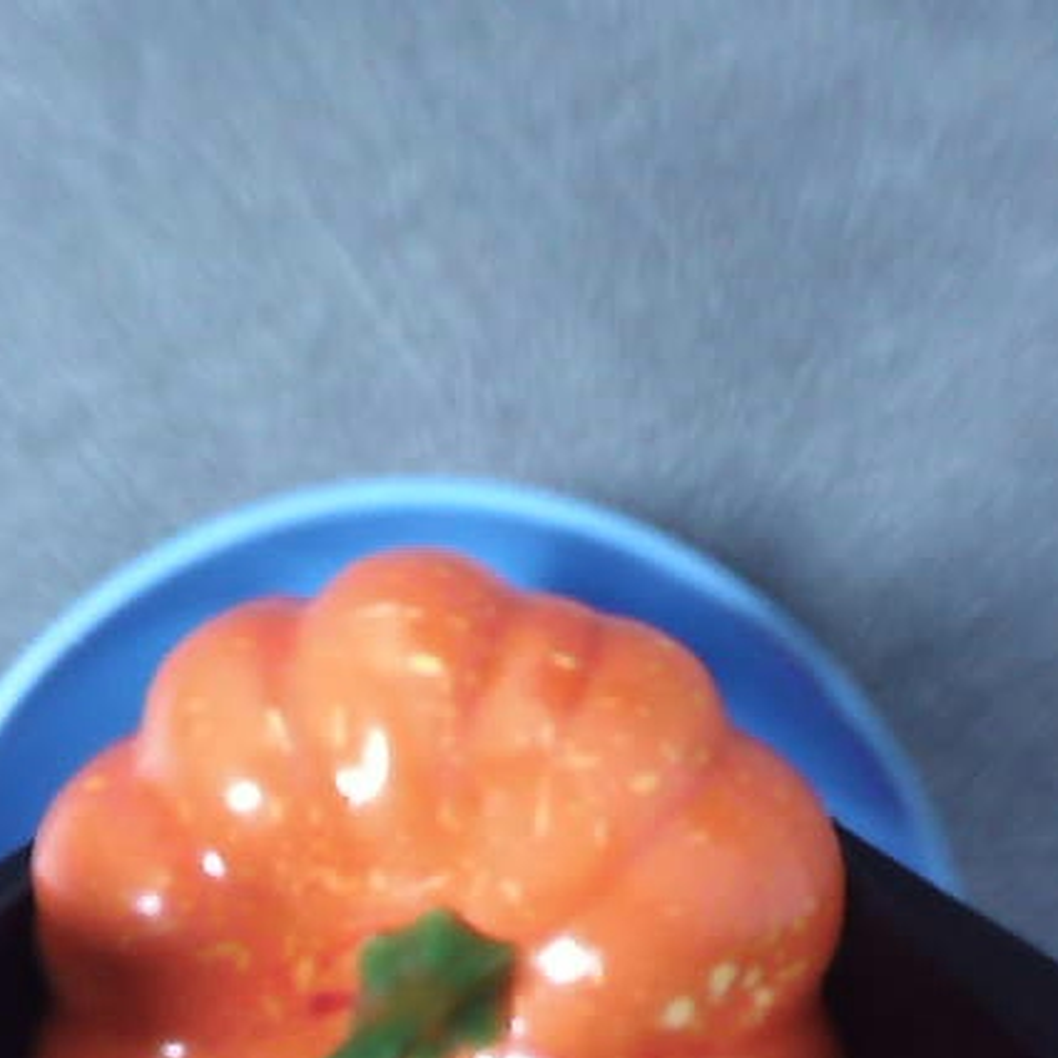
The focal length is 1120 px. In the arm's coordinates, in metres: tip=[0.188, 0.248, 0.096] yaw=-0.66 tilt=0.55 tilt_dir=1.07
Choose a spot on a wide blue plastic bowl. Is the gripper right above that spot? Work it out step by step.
Wide blue plastic bowl: at (70, 695)
Going straight down, the gripper lands at: (444, 863)
Gap right in the image ≈ -0.053 m
Gap up in the image ≈ 0.020 m
Image right, in the arm's axes = (cos(yaw), sin(yaw)) = (cos(-0.66), sin(-0.66)) = (0.790, -0.613)
Image up, in the arm's axes = (-sin(yaw), cos(yaw)) = (0.613, 0.790)
Move = gap right × image right + gap up × image up = -0.053 × (0.790, -0.613) + 0.020 × (0.613, 0.790) = (-0.030, 0.048) m
New position = tip + move = (0.188, 0.248) + (-0.030, 0.048) = (0.158, 0.296) m
Distance to move = √((-0.030)² + 0.048²) = 0.057 m
Lined up (within 0.02 m)? 0.057 ≥ 0.02, so no
